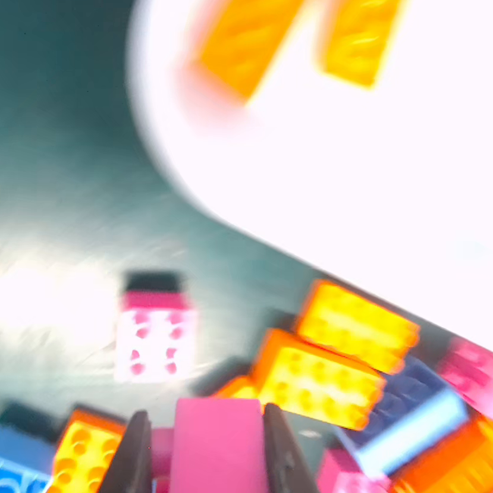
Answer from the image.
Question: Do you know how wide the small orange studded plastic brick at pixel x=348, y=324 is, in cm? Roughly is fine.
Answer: 3 cm

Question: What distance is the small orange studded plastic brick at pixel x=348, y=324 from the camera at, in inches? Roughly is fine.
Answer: 8 in

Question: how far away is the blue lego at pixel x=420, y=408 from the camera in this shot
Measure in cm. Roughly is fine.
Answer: 22 cm

